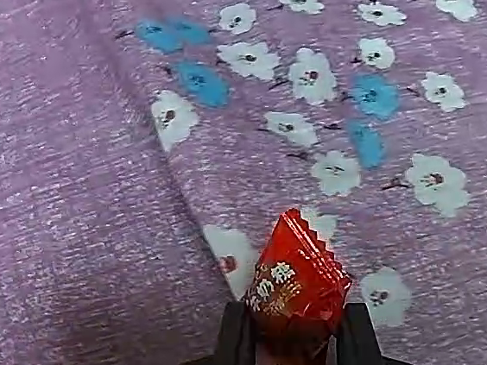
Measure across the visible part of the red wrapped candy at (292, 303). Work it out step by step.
Real size ≈ 2.2 cm
Endpoints: (247, 289), (341, 320)
Size in the image = √((341 - 247)² + (320 - 289)²) = 99 px
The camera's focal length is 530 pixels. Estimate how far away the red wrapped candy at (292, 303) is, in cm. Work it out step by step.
Depth = focal length · real size / size in the image = 530 · 2.2 / 99 = 11.8 cm
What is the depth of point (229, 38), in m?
0.215
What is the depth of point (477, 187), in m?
0.185
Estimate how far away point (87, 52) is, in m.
0.212
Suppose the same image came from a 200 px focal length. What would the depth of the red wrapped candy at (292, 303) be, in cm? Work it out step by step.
Depth = focal length · real size / size in the image = 200 · 2.2 / 99 = 4.4 cm
